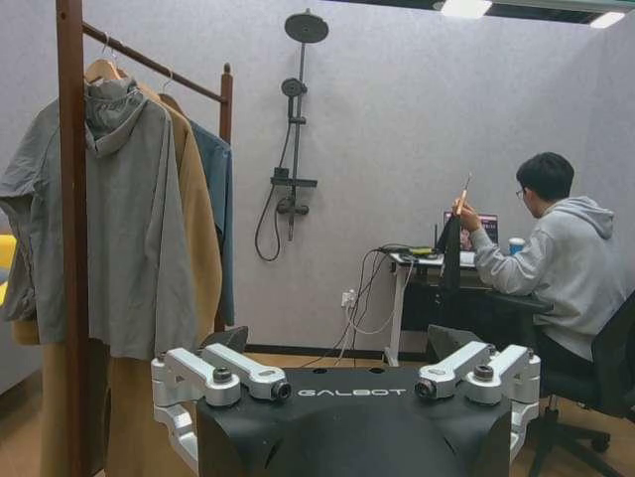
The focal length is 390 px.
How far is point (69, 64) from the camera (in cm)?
87.3
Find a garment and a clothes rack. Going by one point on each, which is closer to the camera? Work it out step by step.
Garment: pixel (570, 265), depth: about 137.6 cm
Clothes rack: pixel (71, 27), depth: about 86.3 cm
Depths: 86.3 < 137.6
Answer: clothes rack
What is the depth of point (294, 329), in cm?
249.6
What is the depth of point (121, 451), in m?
1.087
